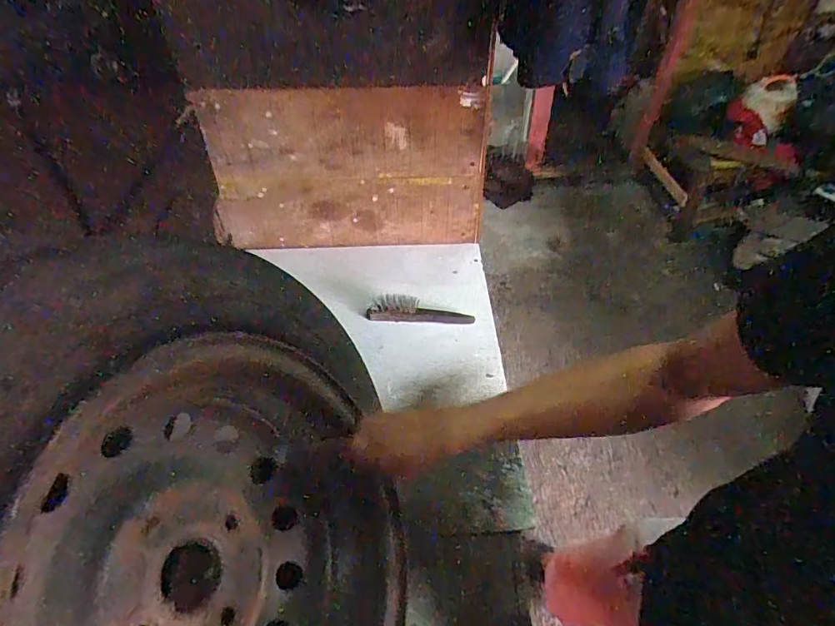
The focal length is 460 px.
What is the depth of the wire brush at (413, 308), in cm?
89.4
